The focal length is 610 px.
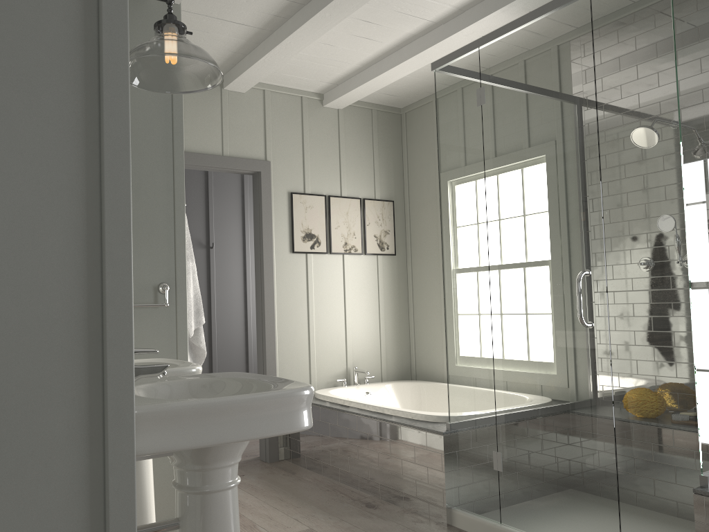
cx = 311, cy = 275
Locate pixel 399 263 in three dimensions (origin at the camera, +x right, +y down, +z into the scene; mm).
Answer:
(742, -101, 5149)

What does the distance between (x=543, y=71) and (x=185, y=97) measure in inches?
98.4

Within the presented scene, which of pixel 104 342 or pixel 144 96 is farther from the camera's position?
pixel 144 96

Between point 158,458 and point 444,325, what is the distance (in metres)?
2.61

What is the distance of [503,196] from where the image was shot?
279 centimetres

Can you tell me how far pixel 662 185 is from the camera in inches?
86.0

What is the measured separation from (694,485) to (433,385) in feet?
8.54

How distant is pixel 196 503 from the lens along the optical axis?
1613 millimetres

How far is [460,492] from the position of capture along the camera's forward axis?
9.93ft

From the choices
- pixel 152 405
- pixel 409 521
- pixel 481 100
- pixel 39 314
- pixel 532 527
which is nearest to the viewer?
pixel 39 314

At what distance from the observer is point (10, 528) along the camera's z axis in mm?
1064

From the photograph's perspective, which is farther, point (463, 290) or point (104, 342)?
point (463, 290)

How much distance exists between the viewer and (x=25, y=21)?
113 cm

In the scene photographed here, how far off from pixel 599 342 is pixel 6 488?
2.12m

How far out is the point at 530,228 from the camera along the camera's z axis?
2.67m

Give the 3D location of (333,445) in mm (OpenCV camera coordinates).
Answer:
(137, 1085, 3905)

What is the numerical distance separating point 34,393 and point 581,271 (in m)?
2.05

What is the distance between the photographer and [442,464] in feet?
10.0

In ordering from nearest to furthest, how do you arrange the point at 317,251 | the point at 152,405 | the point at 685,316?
the point at 152,405 < the point at 685,316 < the point at 317,251

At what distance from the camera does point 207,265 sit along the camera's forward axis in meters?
5.64

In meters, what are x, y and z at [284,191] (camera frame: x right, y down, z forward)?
(-0.21, -0.63, 4.61)

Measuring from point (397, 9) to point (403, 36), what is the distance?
1.23ft

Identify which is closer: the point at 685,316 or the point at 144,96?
the point at 685,316
